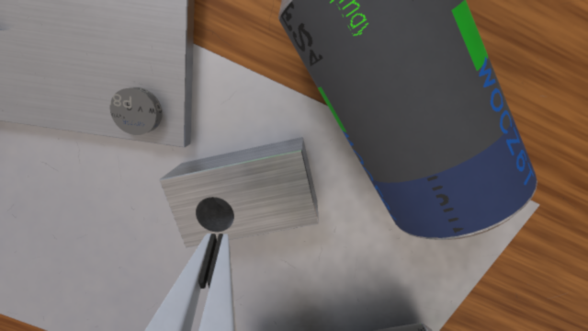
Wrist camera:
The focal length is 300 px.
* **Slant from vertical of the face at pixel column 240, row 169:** 90°
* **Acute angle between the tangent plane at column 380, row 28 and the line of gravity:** 81°
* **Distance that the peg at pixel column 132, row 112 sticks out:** 0.7cm
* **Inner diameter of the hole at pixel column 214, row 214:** 2.1cm
